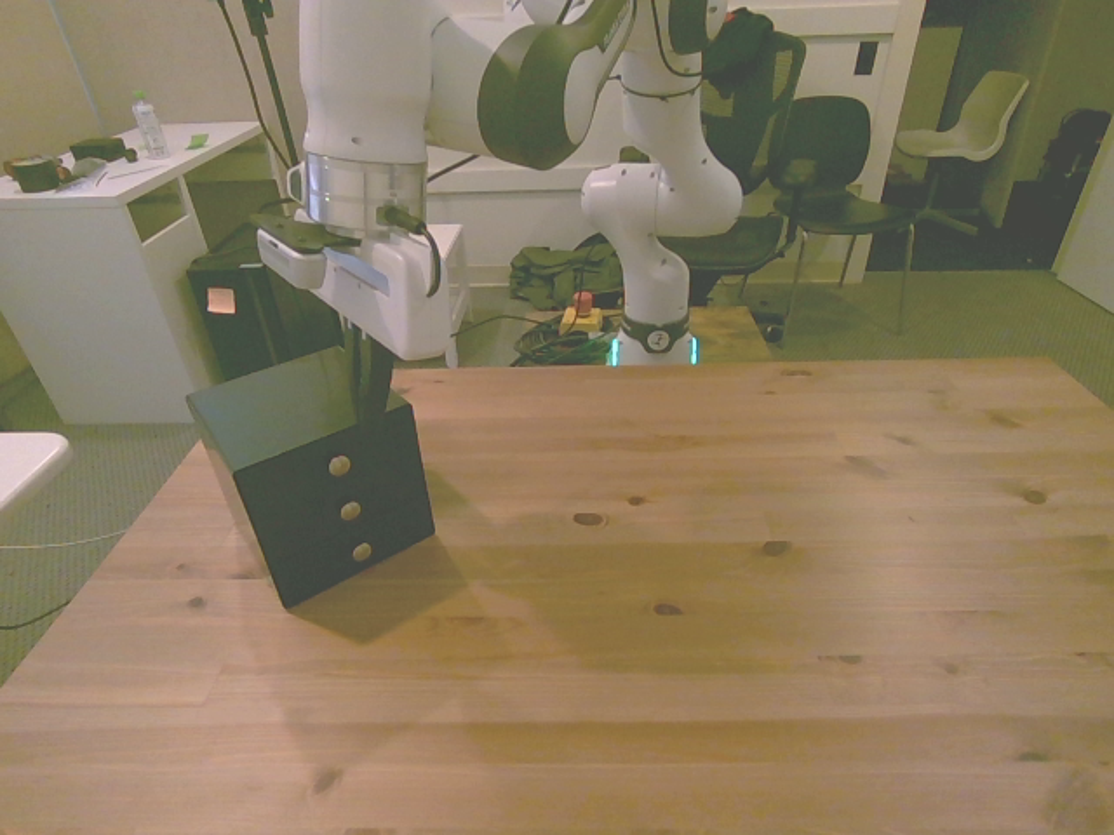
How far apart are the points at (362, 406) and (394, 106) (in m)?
0.237
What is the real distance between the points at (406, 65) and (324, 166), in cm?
8.5
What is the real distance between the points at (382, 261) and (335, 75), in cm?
11.7
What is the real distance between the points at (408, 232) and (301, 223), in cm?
15.1
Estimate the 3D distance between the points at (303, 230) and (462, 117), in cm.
17.0
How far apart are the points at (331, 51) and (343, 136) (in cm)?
5.0
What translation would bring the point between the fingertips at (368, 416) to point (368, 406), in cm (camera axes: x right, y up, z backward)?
0.5, 0.9, 1.7
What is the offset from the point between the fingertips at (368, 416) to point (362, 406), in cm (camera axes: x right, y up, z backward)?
0.1, 0.9, 2.1
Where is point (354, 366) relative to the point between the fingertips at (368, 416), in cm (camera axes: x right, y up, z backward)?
-0.4, 4.2, 2.7
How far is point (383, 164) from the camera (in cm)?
46.2
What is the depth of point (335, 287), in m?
0.539
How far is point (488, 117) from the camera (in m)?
0.480
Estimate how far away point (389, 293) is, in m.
0.467
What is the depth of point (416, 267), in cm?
45.0
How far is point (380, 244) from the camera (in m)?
0.464
